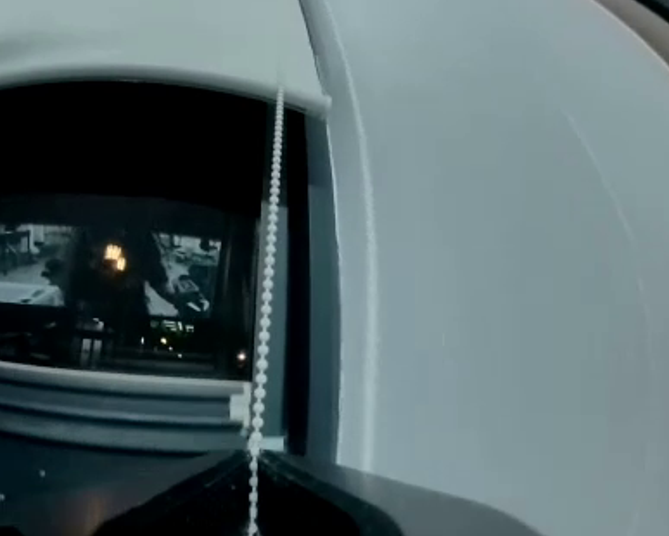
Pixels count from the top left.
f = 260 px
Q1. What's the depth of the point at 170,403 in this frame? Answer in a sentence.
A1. From where the picture was taken, the point at 170,403 is about 15.9 centimetres away.

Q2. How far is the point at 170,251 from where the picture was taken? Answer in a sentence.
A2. Along the camera's viewing axis, the point at 170,251 is 21.5 centimetres out.

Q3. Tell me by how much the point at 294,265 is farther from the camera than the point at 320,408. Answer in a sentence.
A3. From the camera, the point at 294,265 is more distant than the point at 320,408 by 5.9 centimetres.

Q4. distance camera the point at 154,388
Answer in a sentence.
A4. In camera coordinates, the point at 154,388 has a depth of 15.9 centimetres.

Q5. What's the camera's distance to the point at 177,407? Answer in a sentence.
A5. The range from the camera to the point at 177,407 is 16.1 centimetres.

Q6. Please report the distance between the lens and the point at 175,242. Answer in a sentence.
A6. Along the camera's viewing axis, the point at 175,242 is 22.0 centimetres out.

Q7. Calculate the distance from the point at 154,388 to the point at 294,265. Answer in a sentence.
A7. The distance separating the point at 154,388 and the point at 294,265 is roughly 16.5 centimetres.

